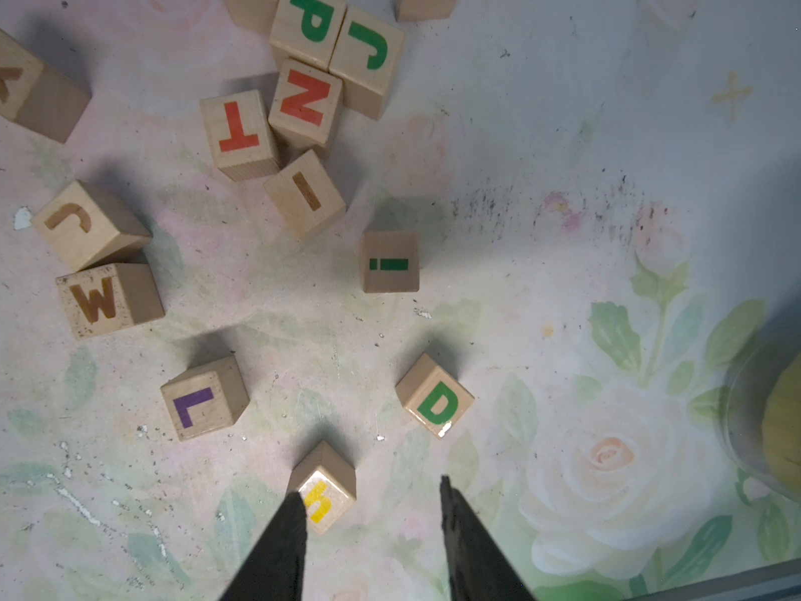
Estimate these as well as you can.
Can you tell if the light-wood letter block seen at (108, 297) is to the left of your hand? Yes or no?
Answer:
yes
From the camera's view, is my hand to the left of the small light-wood letter cube seen at (206, 397)? Yes or no?
Answer:
no
Picture-wise, does getting the small light-wood letter cube seen at (206, 397) to the light-wood letter block seen at (108, 297) require moving it down or up?
Answer:
up
